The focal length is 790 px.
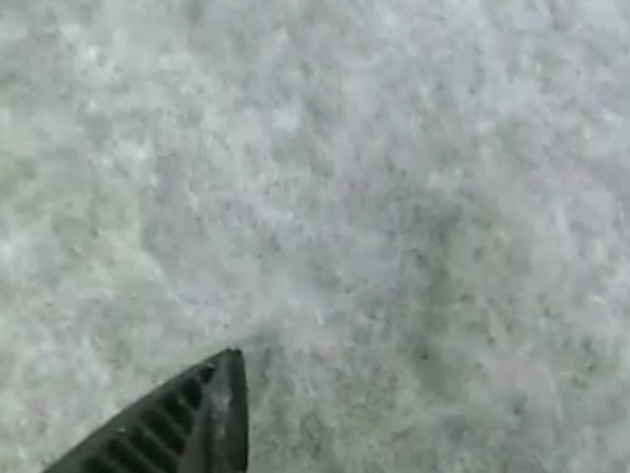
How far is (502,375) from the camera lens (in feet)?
0.553

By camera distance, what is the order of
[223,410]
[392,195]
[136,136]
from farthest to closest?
[392,195]
[136,136]
[223,410]

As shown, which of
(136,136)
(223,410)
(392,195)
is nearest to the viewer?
(223,410)

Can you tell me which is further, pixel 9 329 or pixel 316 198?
pixel 316 198

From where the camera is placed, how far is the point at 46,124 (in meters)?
0.138

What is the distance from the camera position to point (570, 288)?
0.179 metres

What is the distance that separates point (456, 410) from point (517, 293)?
0.097 ft

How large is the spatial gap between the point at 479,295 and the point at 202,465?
7.9cm

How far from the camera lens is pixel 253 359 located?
0.481 ft

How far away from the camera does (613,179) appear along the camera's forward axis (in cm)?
18.9

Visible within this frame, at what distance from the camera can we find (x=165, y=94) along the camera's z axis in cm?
14.7

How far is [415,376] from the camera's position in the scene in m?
0.160

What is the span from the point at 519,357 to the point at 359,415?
41mm

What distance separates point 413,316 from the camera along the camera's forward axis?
0.162m

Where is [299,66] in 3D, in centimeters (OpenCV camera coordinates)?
(-0.3, -3.4, 15.9)

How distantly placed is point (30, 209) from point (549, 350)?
0.111 meters

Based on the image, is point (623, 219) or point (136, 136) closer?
point (136, 136)

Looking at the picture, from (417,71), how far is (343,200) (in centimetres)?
3.5

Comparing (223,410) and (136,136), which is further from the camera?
(136,136)

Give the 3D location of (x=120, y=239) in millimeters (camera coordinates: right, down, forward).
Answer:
(-34, 0, 140)

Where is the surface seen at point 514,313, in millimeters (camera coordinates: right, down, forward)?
(43, 17, 172)

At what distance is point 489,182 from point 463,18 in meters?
0.037

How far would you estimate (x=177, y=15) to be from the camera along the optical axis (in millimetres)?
150
